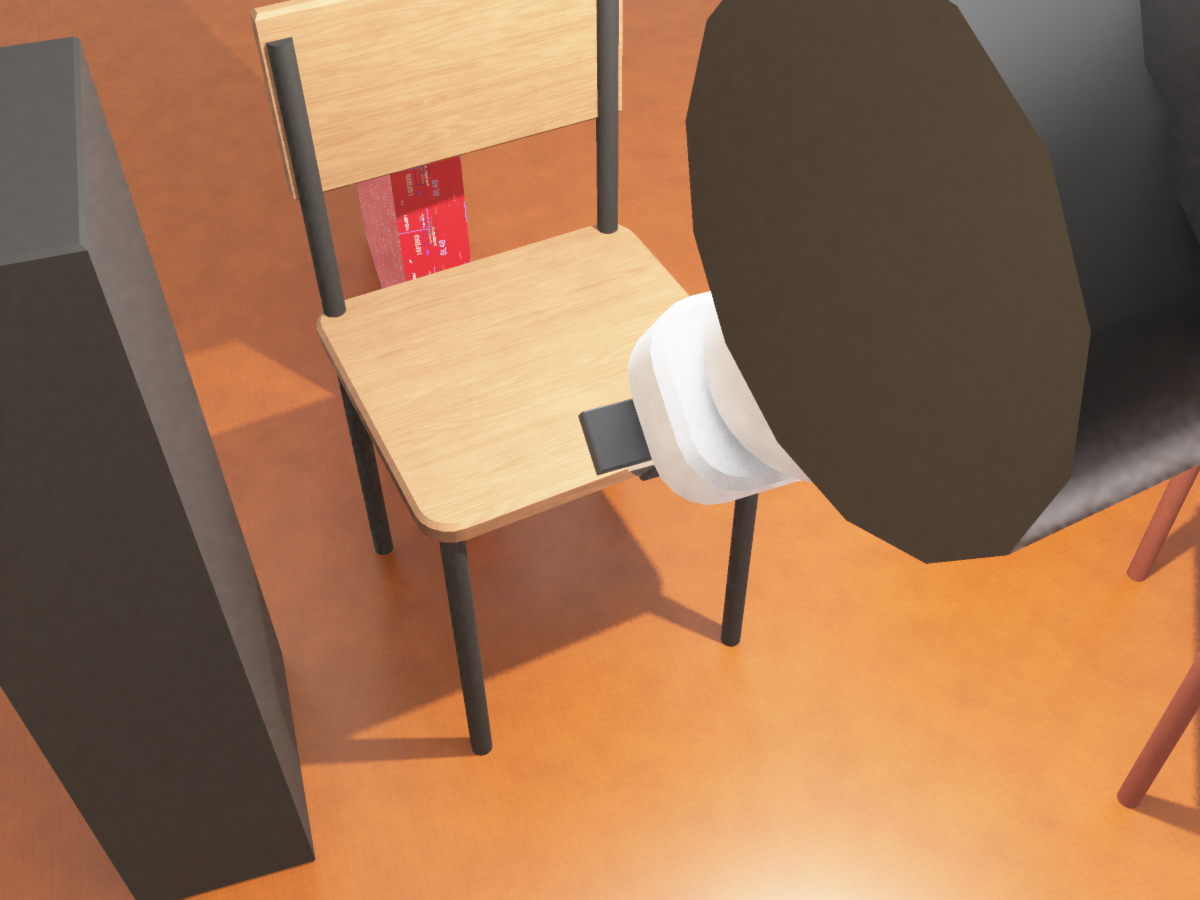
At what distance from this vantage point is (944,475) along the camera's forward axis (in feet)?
0.597

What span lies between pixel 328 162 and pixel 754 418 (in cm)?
120.3

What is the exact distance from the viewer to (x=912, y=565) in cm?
183.3

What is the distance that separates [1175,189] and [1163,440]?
0.113 feet

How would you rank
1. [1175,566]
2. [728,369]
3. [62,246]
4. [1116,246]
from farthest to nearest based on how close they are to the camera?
[1175,566], [62,246], [728,369], [1116,246]

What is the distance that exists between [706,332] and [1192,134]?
0.541ft

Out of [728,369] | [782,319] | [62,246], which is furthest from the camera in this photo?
[62,246]

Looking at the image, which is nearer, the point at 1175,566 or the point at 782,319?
the point at 782,319

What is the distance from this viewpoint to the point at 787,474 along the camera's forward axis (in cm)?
30.2

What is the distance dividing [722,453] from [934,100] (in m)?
0.155

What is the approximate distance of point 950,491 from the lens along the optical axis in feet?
0.597

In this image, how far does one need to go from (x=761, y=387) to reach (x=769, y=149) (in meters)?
0.047

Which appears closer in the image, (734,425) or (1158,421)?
(1158,421)

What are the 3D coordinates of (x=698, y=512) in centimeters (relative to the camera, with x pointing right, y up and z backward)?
(15.2, -9.7, -191.0)

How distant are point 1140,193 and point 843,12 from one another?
46mm

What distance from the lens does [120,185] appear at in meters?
1.121

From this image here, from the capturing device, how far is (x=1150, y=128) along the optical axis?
146 millimetres

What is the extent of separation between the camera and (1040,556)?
1843 mm

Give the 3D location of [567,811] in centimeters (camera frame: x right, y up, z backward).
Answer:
(-4.1, -45.7, -156.0)

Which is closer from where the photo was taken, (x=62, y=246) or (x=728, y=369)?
(x=728, y=369)

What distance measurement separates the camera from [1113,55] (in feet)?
0.487

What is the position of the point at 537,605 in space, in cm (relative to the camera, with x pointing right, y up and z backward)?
(-9.0, -22.5, -178.7)

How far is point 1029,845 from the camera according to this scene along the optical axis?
60.00 inches
